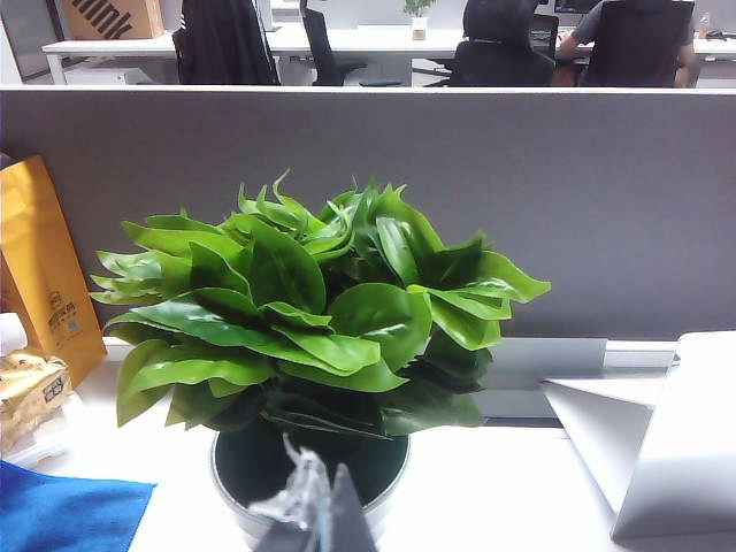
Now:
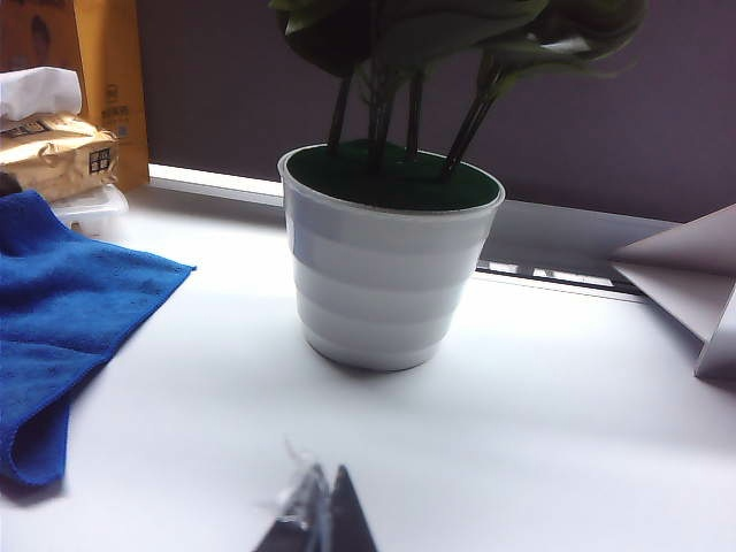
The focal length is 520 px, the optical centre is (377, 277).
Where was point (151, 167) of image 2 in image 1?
[105, 339]
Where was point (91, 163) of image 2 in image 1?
[46, 395]
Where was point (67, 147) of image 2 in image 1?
[20, 394]
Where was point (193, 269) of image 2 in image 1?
[154, 486]
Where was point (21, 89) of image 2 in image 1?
out of view
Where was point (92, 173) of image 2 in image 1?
[48, 401]
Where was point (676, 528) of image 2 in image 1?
out of view
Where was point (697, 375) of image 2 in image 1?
[613, 537]
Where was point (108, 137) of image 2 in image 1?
[58, 366]
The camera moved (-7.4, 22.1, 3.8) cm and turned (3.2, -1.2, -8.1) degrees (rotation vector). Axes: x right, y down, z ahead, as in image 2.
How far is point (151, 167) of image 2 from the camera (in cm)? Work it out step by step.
Match in image 1: (105, 339)
Lens distortion: small
Without the rotation = (105, 339) rotated by (-3.2, 1.2, 8.1) degrees = (109, 330)
Shift in y = 330 - 167 = 163 px
Pixels from centre = 330 - 277 = 53 px
Depth = (focal length * move down - pixels from centre * move ahead) / shift = (520 * 22.1 - 53 * 3.8) / 163 = (11492 - 201.4) / 163 = 11290.6 / 163 = 69.3 cm
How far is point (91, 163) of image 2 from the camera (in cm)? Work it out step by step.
Match in image 1: (46, 395)
Lens distortion: small
Without the rotation = (46, 395) rotated by (-3.2, 1.2, 8.1) degrees = (42, 377)
Shift in y = 377 - 163 = 214 px
Pixels from centre = 377 - 277 = 100 px
Depth = (focal length * move down - pixels from centre * move ahead) / shift = (520 * 22.1 - 100 * 3.8) / 214 = (11492 - 380) / 214 = 11112 / 214 = 51.9 cm
